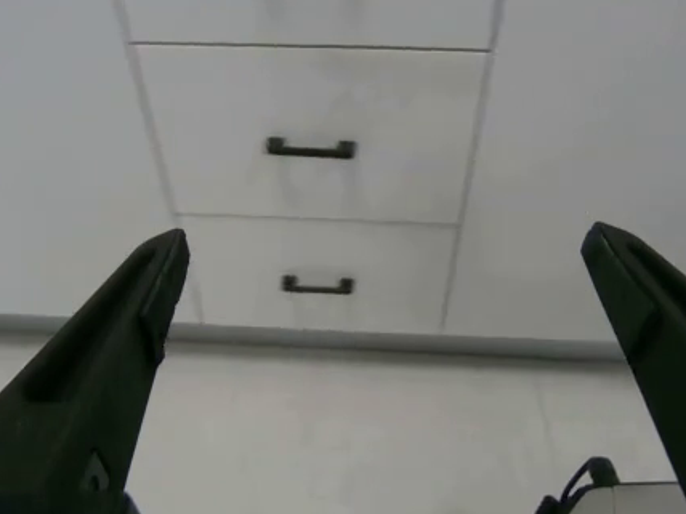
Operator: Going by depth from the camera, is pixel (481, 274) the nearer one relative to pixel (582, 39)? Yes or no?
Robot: No.
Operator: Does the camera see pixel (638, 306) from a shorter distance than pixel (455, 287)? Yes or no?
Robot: Yes.
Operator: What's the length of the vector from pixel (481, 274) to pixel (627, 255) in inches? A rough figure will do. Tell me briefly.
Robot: Best guess: 24 inches.
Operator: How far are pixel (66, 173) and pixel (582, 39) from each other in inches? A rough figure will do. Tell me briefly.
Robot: Approximately 24 inches.
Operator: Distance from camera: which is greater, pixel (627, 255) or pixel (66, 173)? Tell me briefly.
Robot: Pixel (66, 173).
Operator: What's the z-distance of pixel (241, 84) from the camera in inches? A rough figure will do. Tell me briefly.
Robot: Somewhere near 22 inches.
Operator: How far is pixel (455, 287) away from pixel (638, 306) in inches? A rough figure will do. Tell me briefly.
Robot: Straight line: 25 inches.
